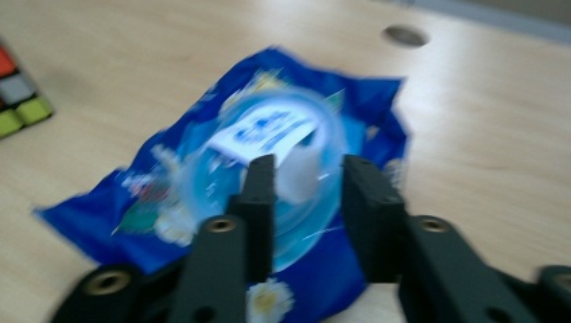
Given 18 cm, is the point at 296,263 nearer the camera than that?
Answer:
Yes
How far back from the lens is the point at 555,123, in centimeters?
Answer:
24.7 cm
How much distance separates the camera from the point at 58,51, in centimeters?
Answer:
26.0 cm
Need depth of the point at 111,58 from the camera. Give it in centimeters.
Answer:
26.0 cm
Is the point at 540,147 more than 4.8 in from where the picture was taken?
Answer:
Yes
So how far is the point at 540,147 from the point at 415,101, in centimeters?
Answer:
9.9 cm
